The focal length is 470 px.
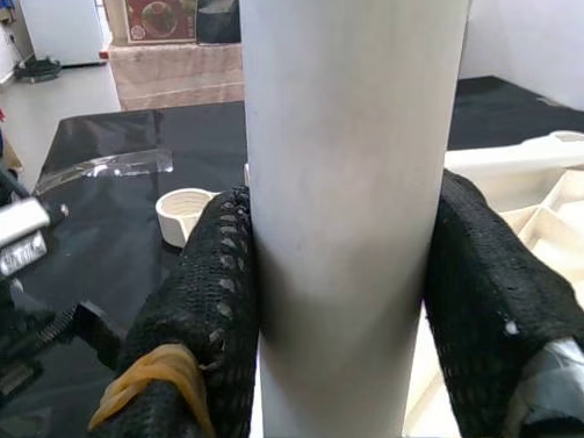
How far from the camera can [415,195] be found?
69 mm

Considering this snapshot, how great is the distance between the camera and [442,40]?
61mm

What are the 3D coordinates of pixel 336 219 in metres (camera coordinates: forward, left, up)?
(0.068, -0.006, 0.000)

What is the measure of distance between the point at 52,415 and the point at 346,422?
0.873ft

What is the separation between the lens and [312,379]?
0.276ft

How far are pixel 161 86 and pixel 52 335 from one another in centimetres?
98.4

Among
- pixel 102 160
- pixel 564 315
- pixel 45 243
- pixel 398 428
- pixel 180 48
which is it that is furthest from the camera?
pixel 180 48

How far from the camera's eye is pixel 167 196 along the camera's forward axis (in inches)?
17.72

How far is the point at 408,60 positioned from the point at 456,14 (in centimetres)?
1.0

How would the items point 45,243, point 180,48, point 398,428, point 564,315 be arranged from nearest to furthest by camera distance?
point 564,315, point 398,428, point 45,243, point 180,48

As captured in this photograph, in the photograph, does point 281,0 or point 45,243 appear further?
point 45,243

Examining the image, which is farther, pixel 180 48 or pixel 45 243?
pixel 180 48

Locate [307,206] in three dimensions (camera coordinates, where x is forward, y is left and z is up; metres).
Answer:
(0.069, -0.002, 0.002)

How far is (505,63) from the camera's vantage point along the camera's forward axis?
0.83 m

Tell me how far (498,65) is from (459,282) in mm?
899

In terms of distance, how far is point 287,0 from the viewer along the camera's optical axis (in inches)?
2.32

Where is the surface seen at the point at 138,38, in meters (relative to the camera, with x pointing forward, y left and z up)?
(1.020, 0.342, 0.401)

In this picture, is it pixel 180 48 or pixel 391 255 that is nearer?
pixel 391 255

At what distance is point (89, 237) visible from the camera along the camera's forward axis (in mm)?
454

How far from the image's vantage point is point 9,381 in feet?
0.68

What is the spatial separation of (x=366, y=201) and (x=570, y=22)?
80.9cm

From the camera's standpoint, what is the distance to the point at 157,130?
26.94 inches
